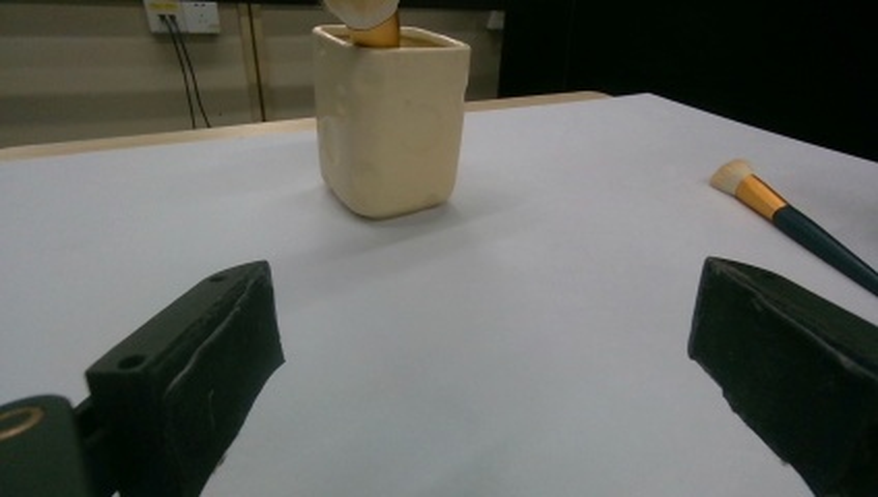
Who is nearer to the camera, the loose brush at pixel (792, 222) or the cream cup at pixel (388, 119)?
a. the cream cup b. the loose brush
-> a.
